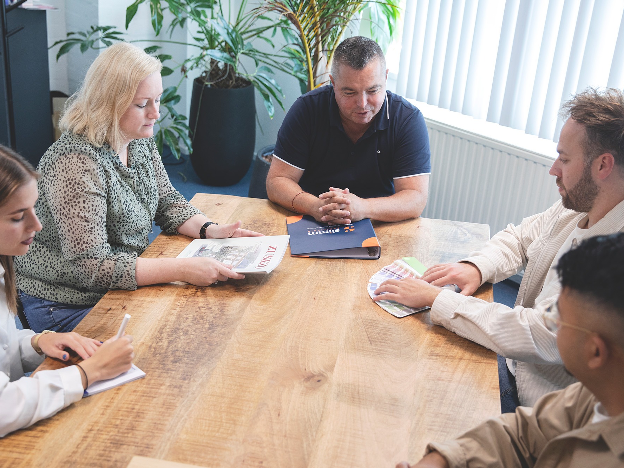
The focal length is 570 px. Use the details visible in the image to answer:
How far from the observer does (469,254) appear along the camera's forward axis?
5.62ft

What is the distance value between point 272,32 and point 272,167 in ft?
7.15

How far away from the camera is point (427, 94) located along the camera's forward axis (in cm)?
325

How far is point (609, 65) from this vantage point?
254cm

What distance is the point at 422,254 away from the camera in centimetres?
175

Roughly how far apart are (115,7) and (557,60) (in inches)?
110

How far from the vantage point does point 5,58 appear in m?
2.69

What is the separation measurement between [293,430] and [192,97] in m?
3.19

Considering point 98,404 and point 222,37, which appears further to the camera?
point 222,37

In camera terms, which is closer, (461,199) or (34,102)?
(461,199)

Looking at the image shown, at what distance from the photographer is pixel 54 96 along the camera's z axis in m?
4.07

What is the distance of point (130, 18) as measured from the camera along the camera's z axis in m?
3.42

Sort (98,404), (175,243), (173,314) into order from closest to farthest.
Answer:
1. (98,404)
2. (173,314)
3. (175,243)

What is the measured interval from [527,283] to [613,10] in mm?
1512

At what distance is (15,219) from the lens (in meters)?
1.19

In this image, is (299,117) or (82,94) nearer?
(82,94)

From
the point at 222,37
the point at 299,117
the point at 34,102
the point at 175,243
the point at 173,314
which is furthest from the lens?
the point at 34,102

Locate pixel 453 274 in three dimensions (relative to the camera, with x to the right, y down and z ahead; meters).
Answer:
(0.38, 0.11, 1.56)

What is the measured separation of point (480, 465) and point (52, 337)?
3.02 feet

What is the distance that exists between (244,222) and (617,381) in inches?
51.0

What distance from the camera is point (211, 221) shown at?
1.88 metres

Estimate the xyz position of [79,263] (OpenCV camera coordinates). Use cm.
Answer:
(-61, 8, 149)

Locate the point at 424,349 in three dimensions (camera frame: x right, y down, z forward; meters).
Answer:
(0.26, 0.26, 1.31)
